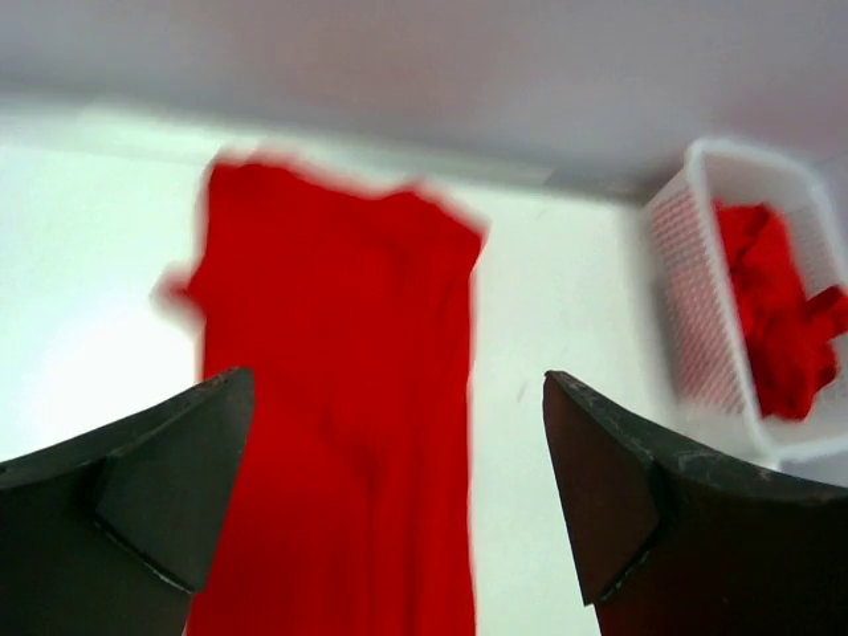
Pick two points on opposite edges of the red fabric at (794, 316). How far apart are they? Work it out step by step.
True size ≈ 23.0 cm
Edges: (771, 209), (813, 402)
Size in pixels = √((813 − 771)² + (402 − 209)²) = 198 px
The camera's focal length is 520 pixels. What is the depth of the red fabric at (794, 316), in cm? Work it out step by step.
Distance from the camera = focal length × true size / size in pixels = 520 × 23.0 / 198 = 60.4 cm
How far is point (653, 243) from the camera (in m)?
0.620
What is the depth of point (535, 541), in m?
0.475
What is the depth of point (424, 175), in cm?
51.5
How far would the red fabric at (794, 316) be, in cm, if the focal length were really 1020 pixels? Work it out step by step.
Distance from the camera = focal length × true size / size in pixels = 1020 × 23.0 / 198 = 118.5 cm
